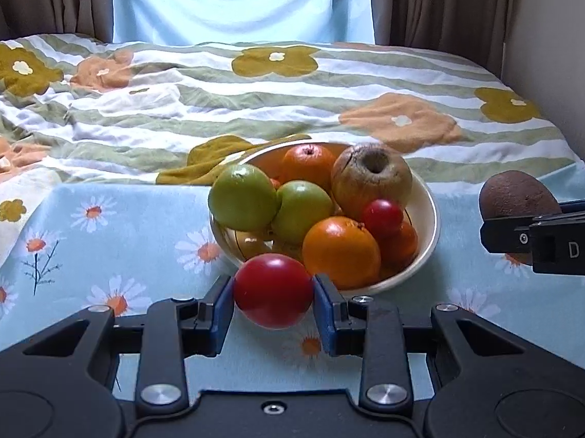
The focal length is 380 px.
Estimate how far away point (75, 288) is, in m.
0.30
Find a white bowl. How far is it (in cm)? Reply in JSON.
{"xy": [421, 208], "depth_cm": 33.0}
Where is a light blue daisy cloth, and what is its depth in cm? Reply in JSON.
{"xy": [124, 248], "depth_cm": 33.7}
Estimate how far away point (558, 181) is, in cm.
39.6
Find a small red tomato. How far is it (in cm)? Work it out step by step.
Location: (272, 285)
Edges: (237, 272), (308, 308)
Size in the image = sqrt((308 - 237)**2 + (308 - 272)**2) = 80 px
Physical size ~ 3.0 cm
Distance = focal length * physical size / size in the image = 380 * 3.0 / 80 = 14.2 cm
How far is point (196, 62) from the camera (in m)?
1.11
